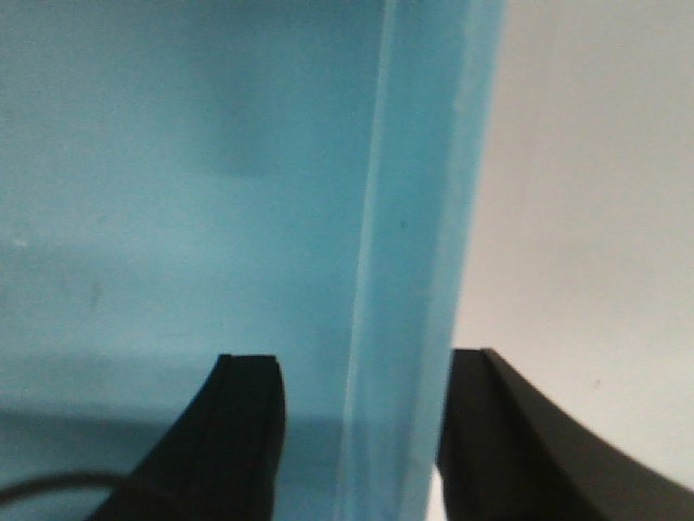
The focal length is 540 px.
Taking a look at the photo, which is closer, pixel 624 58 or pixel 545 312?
pixel 624 58

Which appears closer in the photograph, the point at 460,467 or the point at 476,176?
the point at 460,467

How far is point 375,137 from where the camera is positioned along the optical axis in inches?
6.28

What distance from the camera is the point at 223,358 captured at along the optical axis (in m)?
0.108

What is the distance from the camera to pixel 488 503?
73 mm

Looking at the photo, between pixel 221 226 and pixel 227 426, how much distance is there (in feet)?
0.360

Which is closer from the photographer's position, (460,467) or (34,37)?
(460,467)

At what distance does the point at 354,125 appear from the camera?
158 mm

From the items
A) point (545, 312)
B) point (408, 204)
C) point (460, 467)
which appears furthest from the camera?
point (545, 312)

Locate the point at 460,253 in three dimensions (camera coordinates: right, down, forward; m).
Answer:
(0.039, 0.004, 0.183)

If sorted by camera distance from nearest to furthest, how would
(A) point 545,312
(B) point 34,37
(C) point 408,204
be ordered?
(C) point 408,204 → (B) point 34,37 → (A) point 545,312

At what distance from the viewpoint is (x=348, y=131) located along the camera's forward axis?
15.8 cm

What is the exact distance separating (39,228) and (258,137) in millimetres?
78

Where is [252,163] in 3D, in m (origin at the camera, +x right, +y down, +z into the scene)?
(-0.032, -0.027, 0.181)

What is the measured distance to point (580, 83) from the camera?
177mm

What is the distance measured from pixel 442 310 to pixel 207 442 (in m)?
0.099

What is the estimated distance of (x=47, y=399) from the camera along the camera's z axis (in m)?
0.204

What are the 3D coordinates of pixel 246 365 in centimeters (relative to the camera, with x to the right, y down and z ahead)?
(-1.9, 2.4, 10.3)

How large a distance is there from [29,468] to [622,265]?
0.238 metres

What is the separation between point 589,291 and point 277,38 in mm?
140

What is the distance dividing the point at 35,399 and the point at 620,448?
22.1 centimetres

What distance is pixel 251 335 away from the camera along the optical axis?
0.196 meters

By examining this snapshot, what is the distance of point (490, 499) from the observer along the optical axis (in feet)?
0.239
